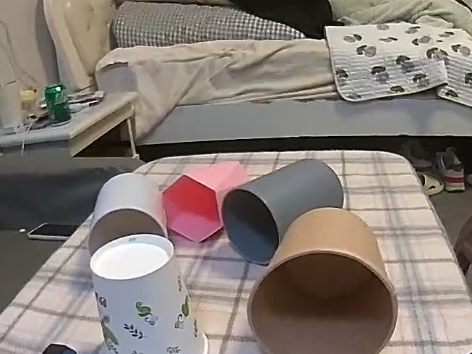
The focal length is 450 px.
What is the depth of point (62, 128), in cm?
111.7
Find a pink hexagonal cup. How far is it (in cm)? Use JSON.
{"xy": [191, 200], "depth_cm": 41.9}
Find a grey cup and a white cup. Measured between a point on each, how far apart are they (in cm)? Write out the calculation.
Grey cup: at (260, 197), depth ≈ 36.2 cm
White cup: at (155, 344), depth ≈ 25.6 cm
Offset in the image plane ≈ 11.2 cm
Depth offset = 36.2 - 25.6 = 10.6 cm
Total distance = sqrt(offset in the image plane^2 + depth offset^2) = sqrt(11.2^2 + 10.6^2) = 15.4 cm
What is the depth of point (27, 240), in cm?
89.2
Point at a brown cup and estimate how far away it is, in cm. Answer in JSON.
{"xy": [324, 308], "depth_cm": 32.2}
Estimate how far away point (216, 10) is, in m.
1.659
